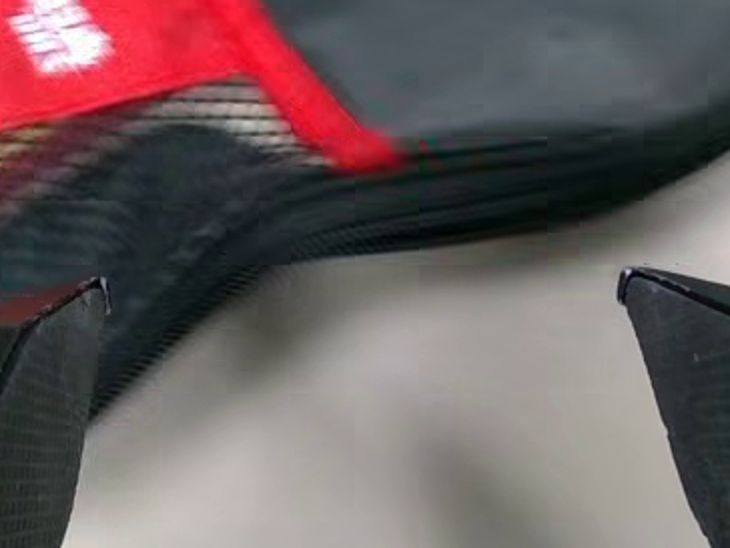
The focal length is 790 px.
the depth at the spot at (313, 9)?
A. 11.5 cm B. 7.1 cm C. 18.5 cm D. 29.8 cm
C
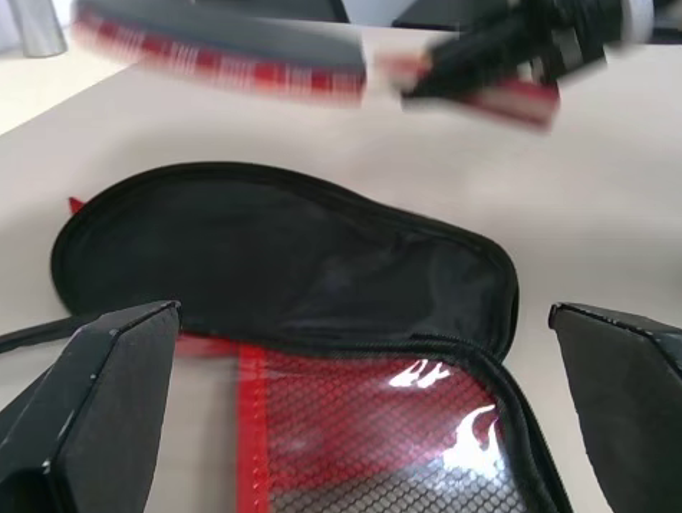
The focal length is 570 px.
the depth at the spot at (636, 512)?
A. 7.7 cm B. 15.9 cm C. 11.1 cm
A
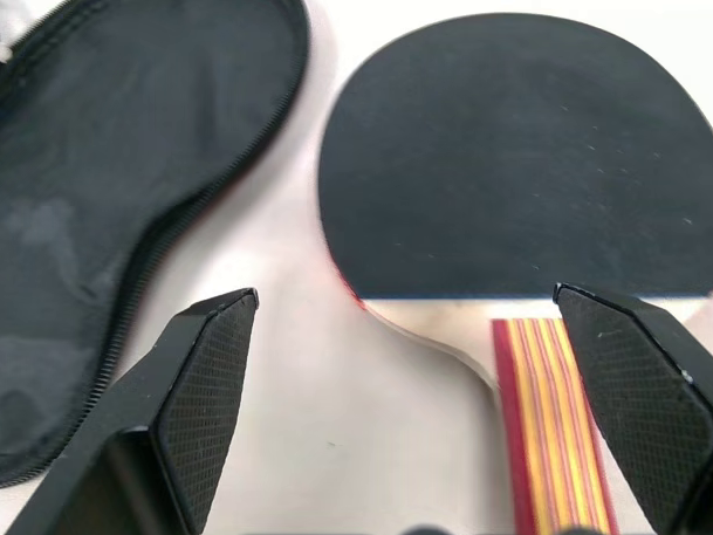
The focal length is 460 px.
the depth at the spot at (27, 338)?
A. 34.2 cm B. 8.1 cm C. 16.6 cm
C
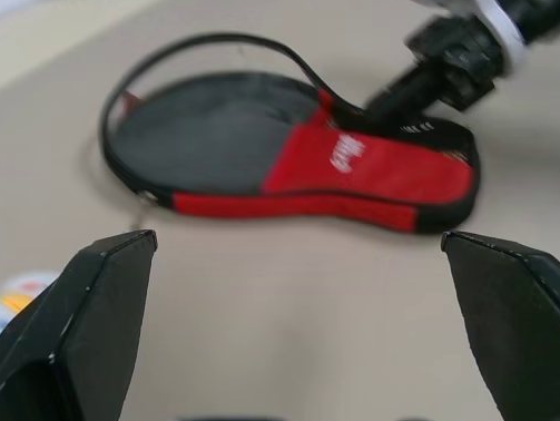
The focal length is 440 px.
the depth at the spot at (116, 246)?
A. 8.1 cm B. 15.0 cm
A
